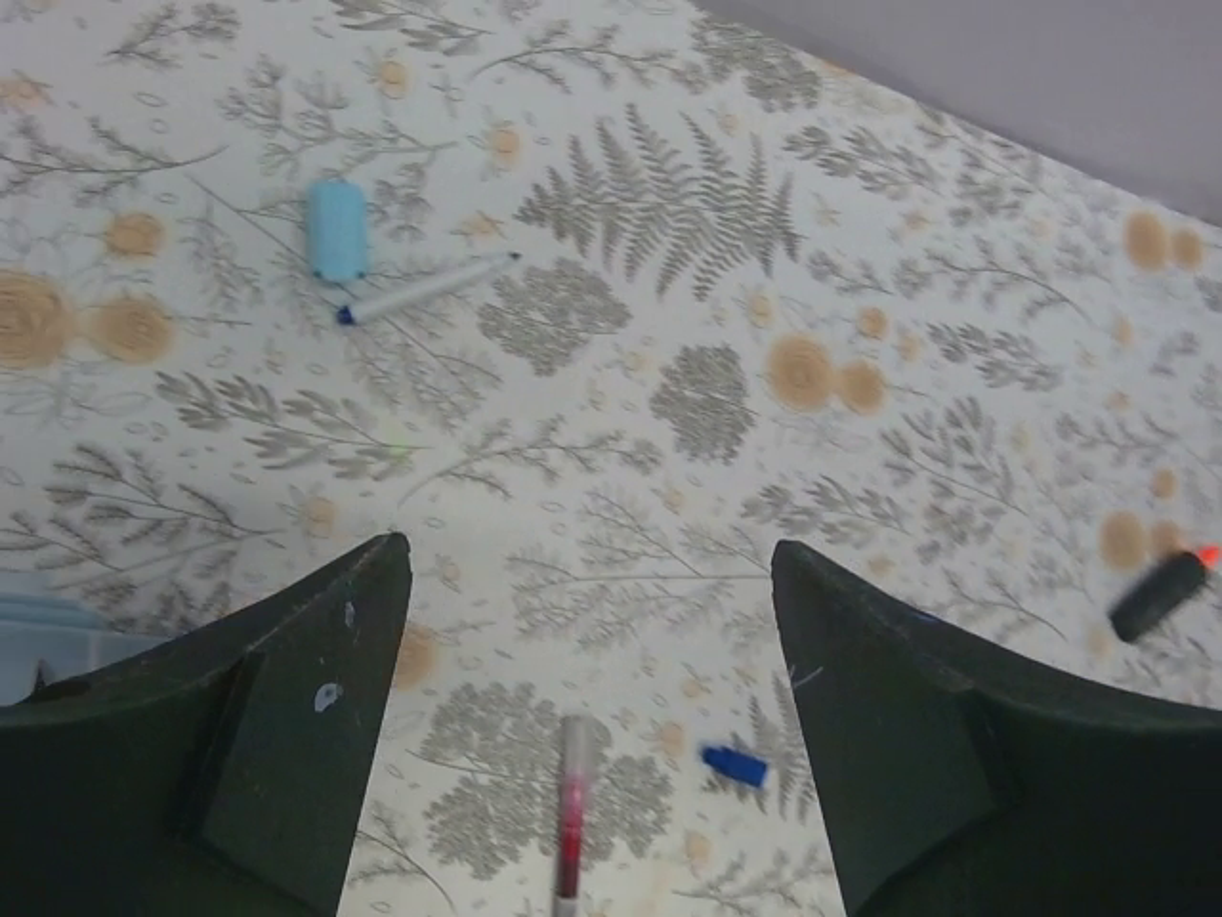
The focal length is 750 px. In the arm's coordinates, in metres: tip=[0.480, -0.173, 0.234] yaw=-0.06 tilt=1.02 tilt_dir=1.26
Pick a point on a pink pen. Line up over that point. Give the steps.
Pink pen: at (575, 726)
Where the gripper would land: (425, 542)
Error right in the picture ≈ 0.073 m
Error up in the picture ≈ -0.087 m
Picture right, in the arm's axes = (cos(yaw), sin(yaw)) = (cos(-0.06), sin(-0.06)) = (0.998, -0.060)
Picture up, in the arm's axes = (-sin(yaw), cos(yaw)) = (0.060, 0.998)
Move = error right * picture right + error up * picture up = 0.073 * (0.998, -0.060) + (-0.087) * (0.060, 0.998) = (0.068, -0.091) m
New position = tip + move = (0.480, -0.173) + (0.068, -0.091) = (0.548, -0.264) m
Distance to move = sqrt(0.068^2 + (-0.091)^2) = 0.114 m
Lined up to begin with (within 0.02 m)? 0.114 >= 0.02, so no
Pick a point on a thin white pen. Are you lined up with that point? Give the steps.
Thin white pen: at (485, 268)
Where the gripper would land: (425, 542)
Error right in the picture ≈ 0.022 m
Error up in the picture ≈ 0.128 m
Picture right, in the arm's axes = (cos(yaw), sin(yaw)) = (cos(-0.06), sin(-0.06)) = (0.998, -0.060)
Picture up, in the arm's axes = (-sin(yaw), cos(yaw)) = (0.060, 0.998)
Move = error right * picture right + error up * picture up = 0.022 * (0.998, -0.060) + 0.128 * (0.060, 0.998) = (0.030, 0.126) m
New position = tip + move = (0.480, -0.173) + (0.030, 0.126) = (0.510, -0.047) m
Distance to move = sqrt(0.030^2 + 0.126^2) = 0.130 m
Lined up (within 0.02 m)? 0.130 >= 0.02, so no
